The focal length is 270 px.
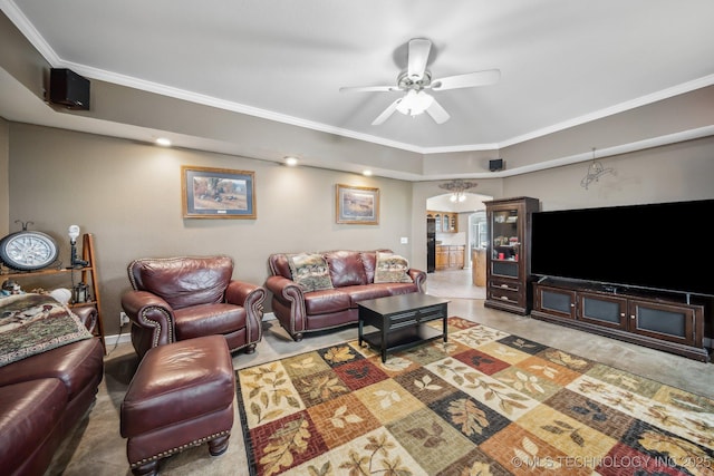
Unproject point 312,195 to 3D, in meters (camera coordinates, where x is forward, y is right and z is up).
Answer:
(4.30, -0.69, 0.67)

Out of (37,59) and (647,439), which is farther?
(37,59)

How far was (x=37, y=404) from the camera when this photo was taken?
4.11ft

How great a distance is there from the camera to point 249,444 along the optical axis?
5.36 feet

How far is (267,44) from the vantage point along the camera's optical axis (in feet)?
7.07

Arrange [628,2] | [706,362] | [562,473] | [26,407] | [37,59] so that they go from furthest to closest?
[706,362] → [37,59] → [628,2] → [562,473] → [26,407]

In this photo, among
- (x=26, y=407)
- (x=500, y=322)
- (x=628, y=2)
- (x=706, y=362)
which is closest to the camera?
(x=26, y=407)

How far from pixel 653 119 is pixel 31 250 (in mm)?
6178

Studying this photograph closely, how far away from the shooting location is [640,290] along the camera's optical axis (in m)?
3.22

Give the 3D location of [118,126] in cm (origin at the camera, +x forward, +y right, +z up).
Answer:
(270, -234, 110)

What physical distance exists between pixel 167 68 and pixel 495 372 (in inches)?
157

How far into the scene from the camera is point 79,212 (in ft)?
9.43

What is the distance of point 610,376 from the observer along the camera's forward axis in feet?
7.76

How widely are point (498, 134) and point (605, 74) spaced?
1511 mm

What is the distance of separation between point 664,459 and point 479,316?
2.59 metres

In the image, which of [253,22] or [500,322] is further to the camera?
[500,322]

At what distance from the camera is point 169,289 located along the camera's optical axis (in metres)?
2.90

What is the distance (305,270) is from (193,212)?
155 centimetres

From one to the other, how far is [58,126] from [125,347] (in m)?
2.37

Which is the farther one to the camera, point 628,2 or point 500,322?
point 500,322

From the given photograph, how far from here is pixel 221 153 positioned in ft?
11.7

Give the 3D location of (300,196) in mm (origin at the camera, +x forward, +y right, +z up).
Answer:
(4199, -863, 632)

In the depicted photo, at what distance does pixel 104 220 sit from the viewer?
9.76 ft
